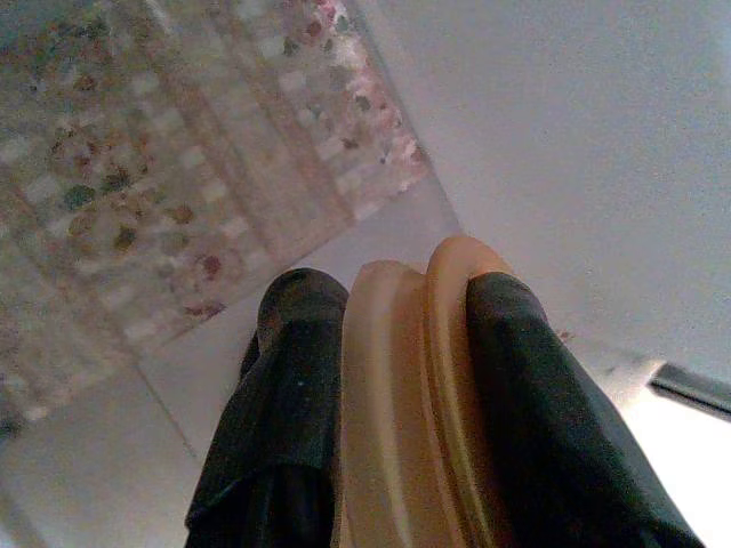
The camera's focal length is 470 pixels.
The depth of the spot at (631, 156) is 13.2 inches.
Measured from the camera, the orange lid seen at (416, 388) is 2.8 inches away.
Measured point to point, the orange lid seen at (416, 388) and the spot at (88, 333) are 25.5 inches apart.
The spot at (88, 333) is at a depth of 23.5 inches.
The direct distance between the spot at (464, 460) and the spot at (480, 403) works out to 0.3 inches.
Along the camera's viewing axis, the spot at (117, 176) is 22.9 inches out.
The direct distance between the spot at (87, 380) and the spot at (708, 41) works out to 27.9 inches.
In this photo, of the spot at (87, 380) and the spot at (464, 460), the one closer to the camera is the spot at (464, 460).
